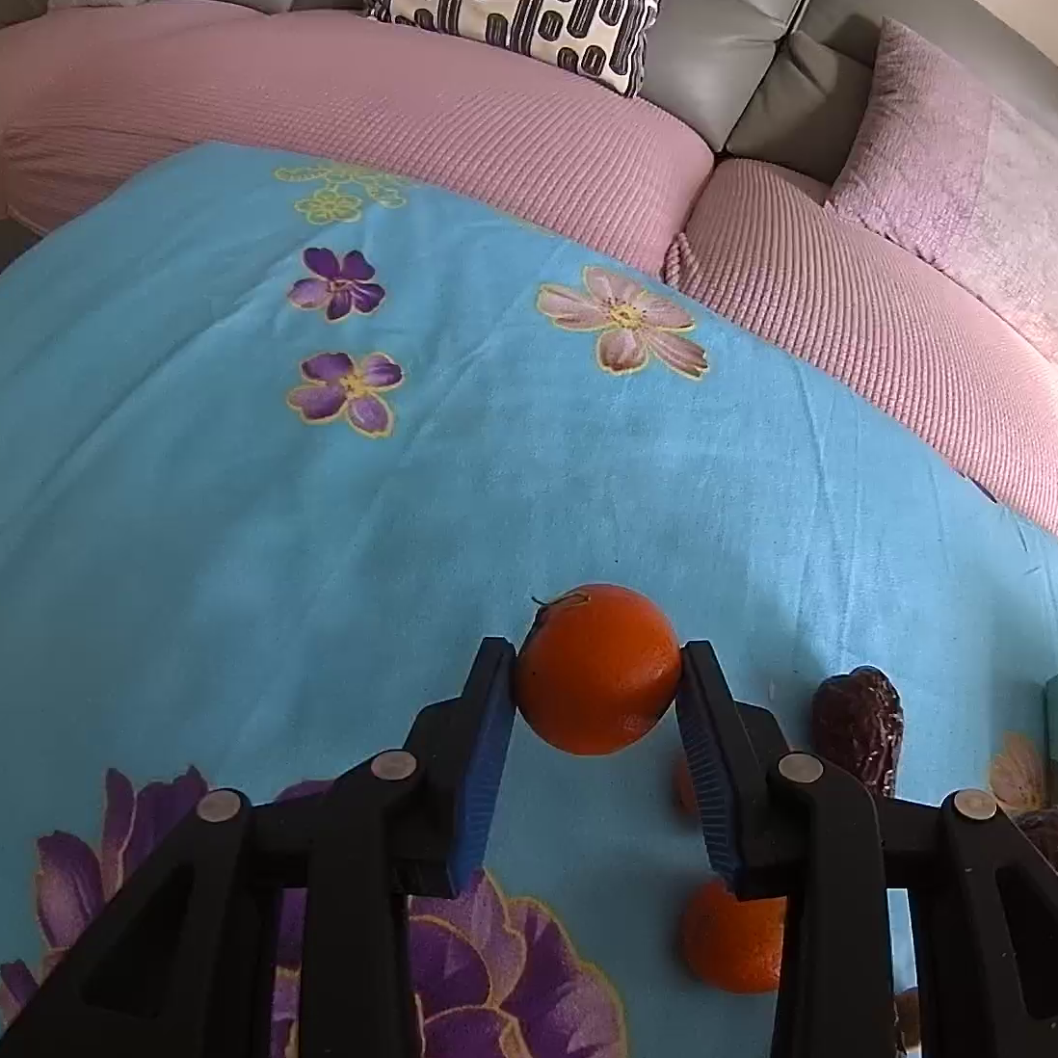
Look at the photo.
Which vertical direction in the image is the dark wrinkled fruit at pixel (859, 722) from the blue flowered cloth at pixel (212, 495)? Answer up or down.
Down.
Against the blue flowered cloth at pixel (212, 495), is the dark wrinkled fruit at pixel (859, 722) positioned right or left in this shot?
Right.
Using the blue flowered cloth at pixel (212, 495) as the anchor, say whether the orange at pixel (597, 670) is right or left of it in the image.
Right.
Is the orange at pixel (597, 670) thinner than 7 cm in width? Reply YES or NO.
YES.
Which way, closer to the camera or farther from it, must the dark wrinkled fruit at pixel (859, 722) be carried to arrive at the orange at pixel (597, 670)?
Closer.
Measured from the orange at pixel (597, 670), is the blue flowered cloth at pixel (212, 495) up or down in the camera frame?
Up.
